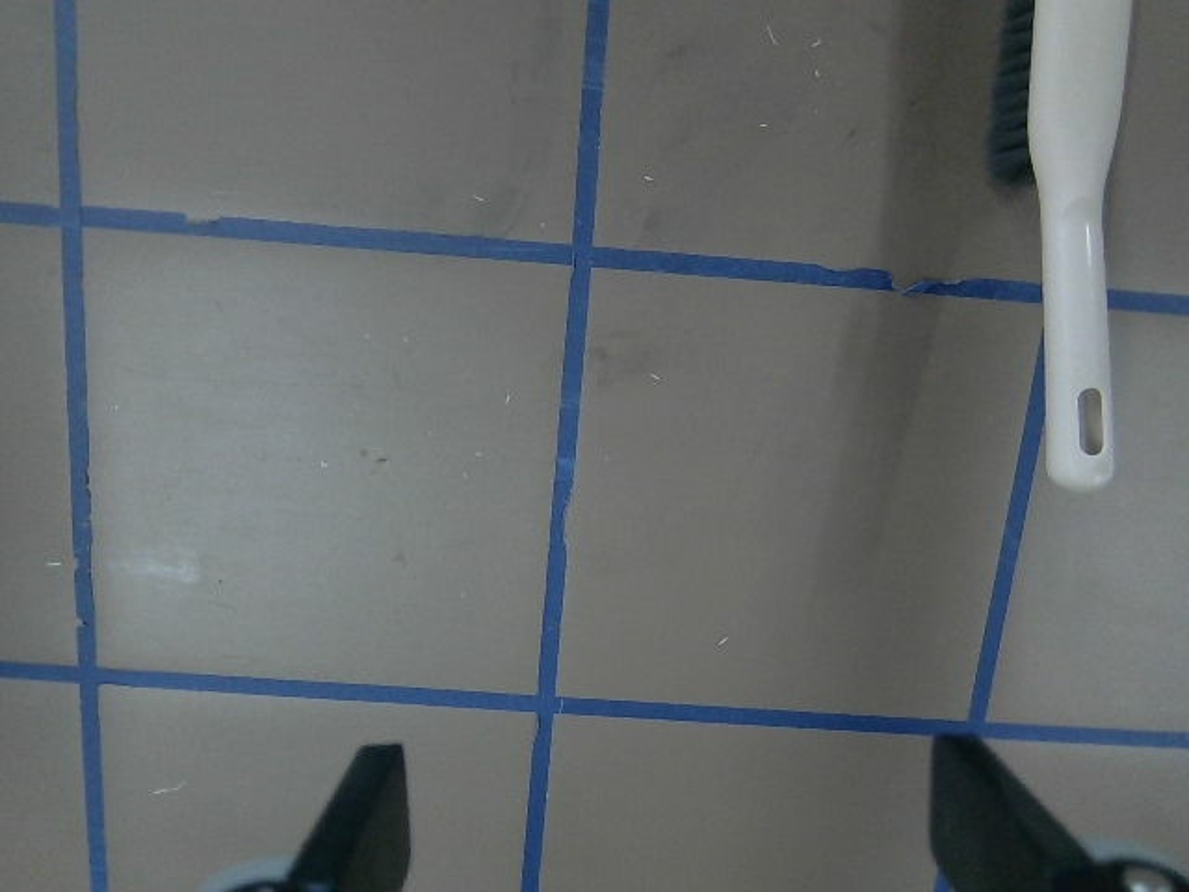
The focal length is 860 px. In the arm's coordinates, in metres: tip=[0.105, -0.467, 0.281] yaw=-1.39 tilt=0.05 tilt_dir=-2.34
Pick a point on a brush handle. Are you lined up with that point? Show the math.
Brush handle: at (1080, 36)
Spot straight below the gripper: (609, 480)
Gap right in the picture ≈ 0.196 m
Gap up in the picture ≈ 0.193 m
Picture right, in the arm's axes = (cos(yaw), sin(yaw)) = (cos(-1.39), sin(-1.39)) = (0.180, -0.984)
Picture up, in the arm's axes = (-sin(yaw), cos(yaw)) = (0.984, 0.180)
Move = gap right * picture right + gap up * picture up = 0.196 * (0.180, -0.984) + 0.193 * (0.984, 0.180) = (0.225, -0.158) m
New position = tip + move = (0.105, -0.467) + (0.225, -0.158) = (0.330, -0.625) m
Length of the move = sqrt(0.225^2 + (-0.158)^2) = 0.275 m
Lined up (within 0.02 m)? 0.275 >= 0.02, so no
